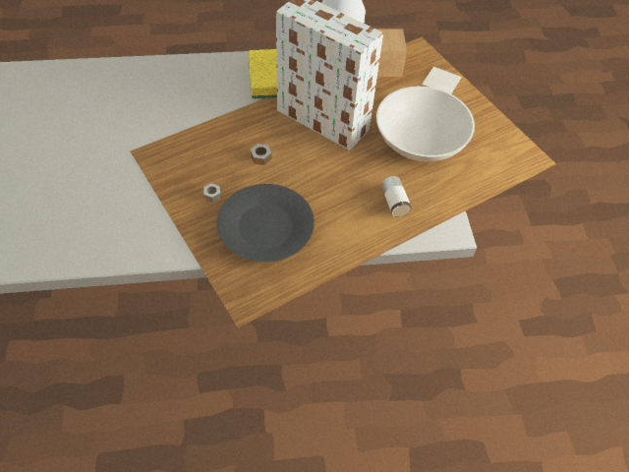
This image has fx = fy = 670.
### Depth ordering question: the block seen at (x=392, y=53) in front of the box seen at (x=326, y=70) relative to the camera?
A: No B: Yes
A: No

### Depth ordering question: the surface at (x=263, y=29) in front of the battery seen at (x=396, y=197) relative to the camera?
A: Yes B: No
B: No

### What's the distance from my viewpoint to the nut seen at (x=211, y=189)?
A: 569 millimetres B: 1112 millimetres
B: 1112 millimetres

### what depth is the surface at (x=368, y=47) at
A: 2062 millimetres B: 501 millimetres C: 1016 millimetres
C: 1016 millimetres

